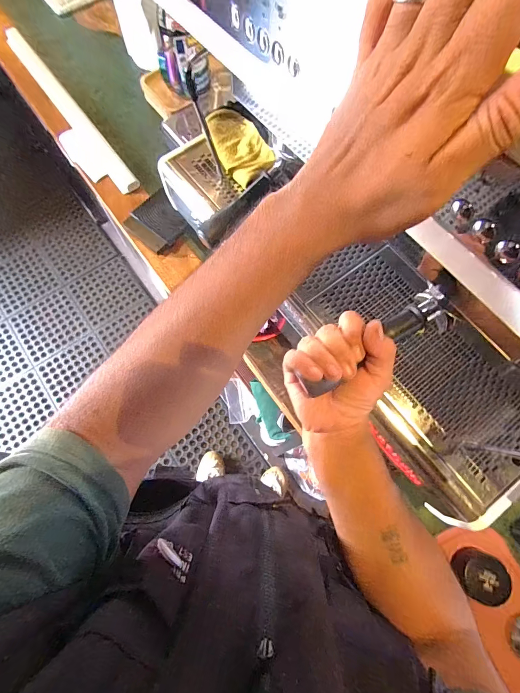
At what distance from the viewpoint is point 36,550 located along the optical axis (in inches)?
6.81

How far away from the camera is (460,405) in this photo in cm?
41.8

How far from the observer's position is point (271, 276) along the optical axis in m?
0.205

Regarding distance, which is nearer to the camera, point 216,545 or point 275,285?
point 275,285

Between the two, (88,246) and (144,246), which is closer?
(144,246)

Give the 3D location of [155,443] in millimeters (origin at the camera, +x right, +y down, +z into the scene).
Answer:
(-79, 74, 241)

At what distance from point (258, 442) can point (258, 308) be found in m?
1.220

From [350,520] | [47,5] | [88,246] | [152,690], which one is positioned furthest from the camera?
[88,246]

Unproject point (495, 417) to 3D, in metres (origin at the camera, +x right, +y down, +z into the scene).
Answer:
(0.293, 0.090, 0.414)

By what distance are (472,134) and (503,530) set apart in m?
0.572

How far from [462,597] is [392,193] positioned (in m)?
0.352

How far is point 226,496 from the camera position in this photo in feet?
1.294

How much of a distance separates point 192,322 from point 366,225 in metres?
0.119

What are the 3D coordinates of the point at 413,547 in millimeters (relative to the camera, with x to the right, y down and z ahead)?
(142, 187, 299)

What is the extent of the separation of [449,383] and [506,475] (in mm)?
121

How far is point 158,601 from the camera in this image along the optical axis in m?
0.194

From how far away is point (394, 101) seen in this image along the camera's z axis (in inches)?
6.74

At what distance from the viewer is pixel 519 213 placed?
0.632 ft

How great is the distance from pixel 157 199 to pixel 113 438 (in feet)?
1.971

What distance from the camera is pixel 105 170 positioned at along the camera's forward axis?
2.356 ft

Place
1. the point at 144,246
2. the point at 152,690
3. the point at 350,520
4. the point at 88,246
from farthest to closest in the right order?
1. the point at 88,246
2. the point at 144,246
3. the point at 350,520
4. the point at 152,690

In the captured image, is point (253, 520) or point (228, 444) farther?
point (228, 444)

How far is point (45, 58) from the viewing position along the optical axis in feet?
2.863
